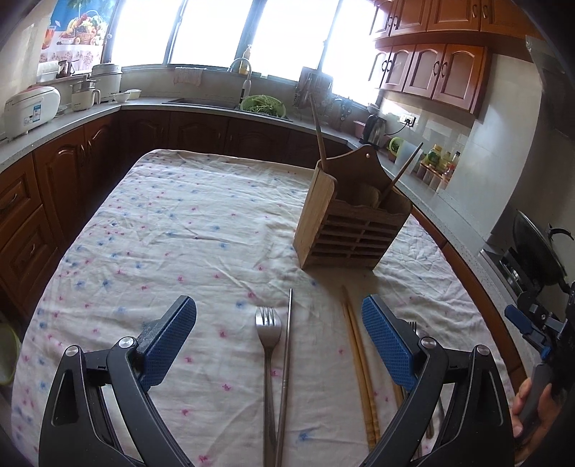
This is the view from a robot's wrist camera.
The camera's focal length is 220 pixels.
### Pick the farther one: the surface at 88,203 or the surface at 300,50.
the surface at 300,50

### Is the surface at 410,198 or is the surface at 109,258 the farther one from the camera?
the surface at 410,198

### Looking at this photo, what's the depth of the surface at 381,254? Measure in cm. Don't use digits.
thirty-four centimetres

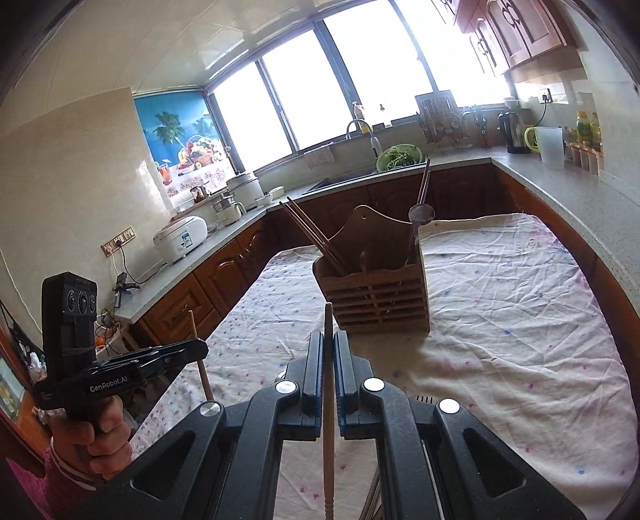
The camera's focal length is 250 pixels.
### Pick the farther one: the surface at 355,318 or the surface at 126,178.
the surface at 126,178

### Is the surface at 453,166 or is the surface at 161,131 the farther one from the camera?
the surface at 161,131

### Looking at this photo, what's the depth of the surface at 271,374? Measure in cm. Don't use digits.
thirty-seven centimetres

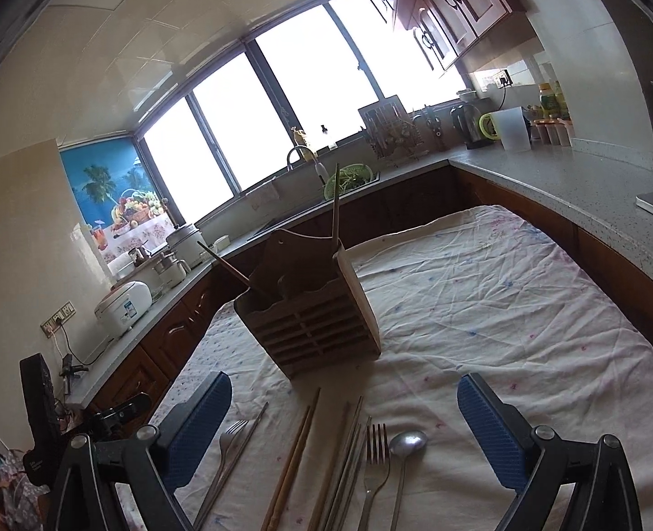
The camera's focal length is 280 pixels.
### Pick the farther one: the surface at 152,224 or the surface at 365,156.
the surface at 152,224

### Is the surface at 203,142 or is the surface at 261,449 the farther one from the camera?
the surface at 203,142

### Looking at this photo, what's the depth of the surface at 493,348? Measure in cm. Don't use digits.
twenty-five centimetres

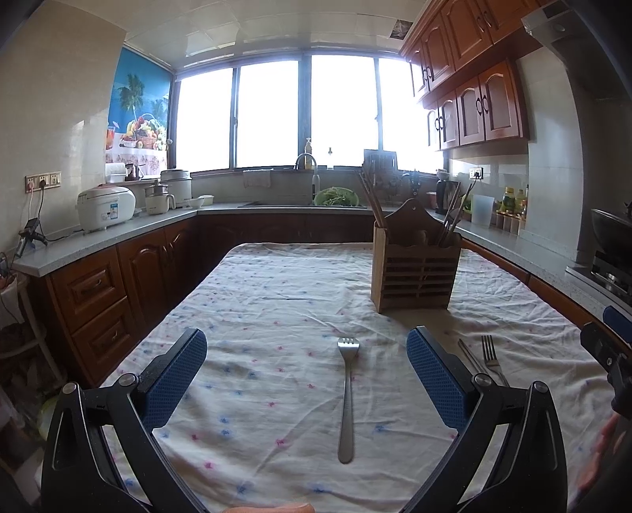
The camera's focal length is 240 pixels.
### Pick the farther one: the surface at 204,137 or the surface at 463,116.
the surface at 204,137

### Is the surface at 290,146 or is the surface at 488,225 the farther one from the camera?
the surface at 290,146

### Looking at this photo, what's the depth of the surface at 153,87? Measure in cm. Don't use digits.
one hundred forty-eight centimetres

